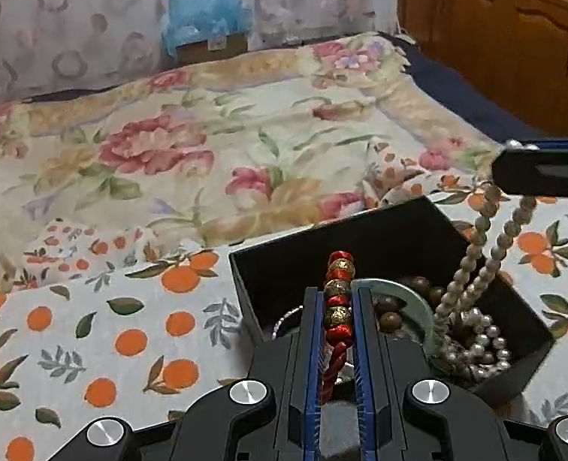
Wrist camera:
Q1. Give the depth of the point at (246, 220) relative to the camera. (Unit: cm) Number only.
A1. 80

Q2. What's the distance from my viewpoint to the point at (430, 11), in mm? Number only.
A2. 1903

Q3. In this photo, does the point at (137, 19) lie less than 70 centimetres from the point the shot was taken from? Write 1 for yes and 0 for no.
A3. 0

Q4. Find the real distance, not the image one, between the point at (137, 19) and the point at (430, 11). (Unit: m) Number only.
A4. 1.34

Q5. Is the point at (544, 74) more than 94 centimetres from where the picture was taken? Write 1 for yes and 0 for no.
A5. 1

